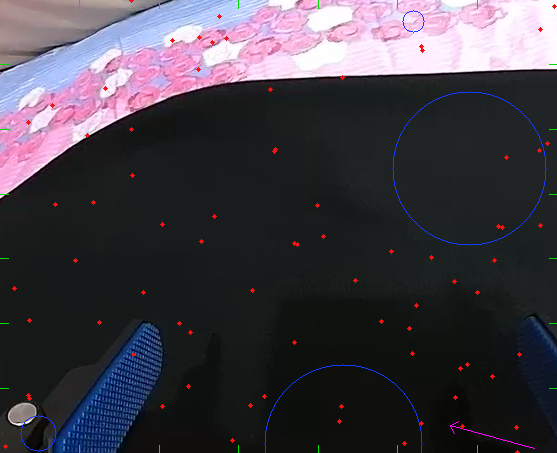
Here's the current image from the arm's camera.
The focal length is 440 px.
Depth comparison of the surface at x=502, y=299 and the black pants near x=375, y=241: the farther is the black pants near x=375, y=241.
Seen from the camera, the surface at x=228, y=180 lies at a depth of 8.3 inches.
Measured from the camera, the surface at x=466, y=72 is 8.3 inches away.
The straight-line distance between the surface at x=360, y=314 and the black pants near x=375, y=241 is 1.2 inches.
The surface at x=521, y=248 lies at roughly 5.8 inches from the camera.
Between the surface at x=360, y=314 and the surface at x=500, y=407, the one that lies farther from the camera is the surface at x=360, y=314.
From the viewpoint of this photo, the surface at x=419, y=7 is 11.5 inches away.
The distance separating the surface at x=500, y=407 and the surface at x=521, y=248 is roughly 2.4 inches.
